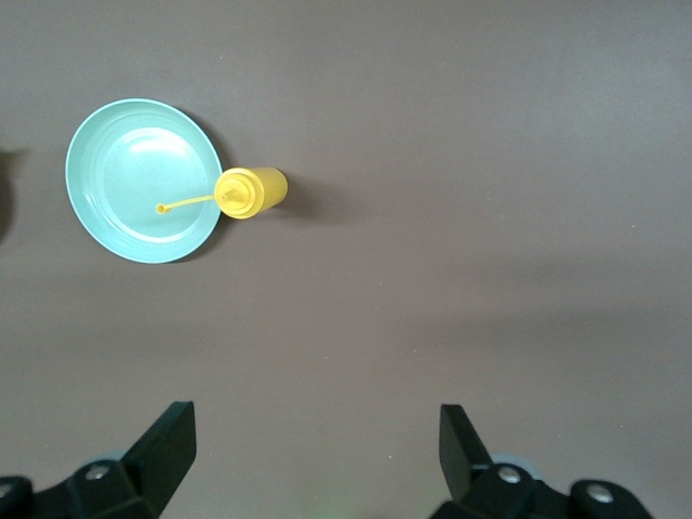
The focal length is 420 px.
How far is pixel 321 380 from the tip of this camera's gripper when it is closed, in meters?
0.43

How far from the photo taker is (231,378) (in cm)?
59.1

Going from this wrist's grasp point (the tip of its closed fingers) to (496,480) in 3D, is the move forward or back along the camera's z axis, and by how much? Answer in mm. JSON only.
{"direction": "back", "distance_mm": 62}

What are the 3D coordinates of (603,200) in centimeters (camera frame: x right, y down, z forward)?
(31.4, -7.5, 51.1)

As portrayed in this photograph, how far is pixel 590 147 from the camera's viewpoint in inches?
19.60

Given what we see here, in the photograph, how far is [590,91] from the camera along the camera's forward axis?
1.589 feet

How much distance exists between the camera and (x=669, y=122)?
1.599 ft

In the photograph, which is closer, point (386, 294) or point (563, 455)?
point (386, 294)

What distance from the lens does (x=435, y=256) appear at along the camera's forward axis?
535mm

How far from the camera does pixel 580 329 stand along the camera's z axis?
548mm

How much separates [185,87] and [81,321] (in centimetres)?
35.4

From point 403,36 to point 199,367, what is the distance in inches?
19.89

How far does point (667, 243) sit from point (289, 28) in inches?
20.95

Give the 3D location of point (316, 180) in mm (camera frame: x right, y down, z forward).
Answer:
(-41, -101, 523)

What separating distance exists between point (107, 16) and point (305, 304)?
0.42m

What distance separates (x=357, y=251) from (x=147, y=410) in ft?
1.28

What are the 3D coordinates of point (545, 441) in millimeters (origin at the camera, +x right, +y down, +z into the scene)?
(278, 255, 587)

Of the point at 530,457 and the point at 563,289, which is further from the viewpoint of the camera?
the point at 530,457

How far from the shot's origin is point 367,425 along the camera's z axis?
596 mm

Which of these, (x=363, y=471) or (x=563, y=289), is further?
(x=363, y=471)

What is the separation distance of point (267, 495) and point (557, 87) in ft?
2.25

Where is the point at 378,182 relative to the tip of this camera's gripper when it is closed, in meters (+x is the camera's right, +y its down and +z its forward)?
(0.048, -0.158, 0.355)

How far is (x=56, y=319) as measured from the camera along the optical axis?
0.58 metres

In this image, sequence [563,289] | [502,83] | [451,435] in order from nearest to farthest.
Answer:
[451,435], [502,83], [563,289]

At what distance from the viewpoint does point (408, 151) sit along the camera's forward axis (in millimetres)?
509

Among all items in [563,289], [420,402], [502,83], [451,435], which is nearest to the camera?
[451,435]

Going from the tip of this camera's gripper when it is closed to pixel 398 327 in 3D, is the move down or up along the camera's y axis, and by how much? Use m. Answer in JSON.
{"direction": "down", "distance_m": 0.028}
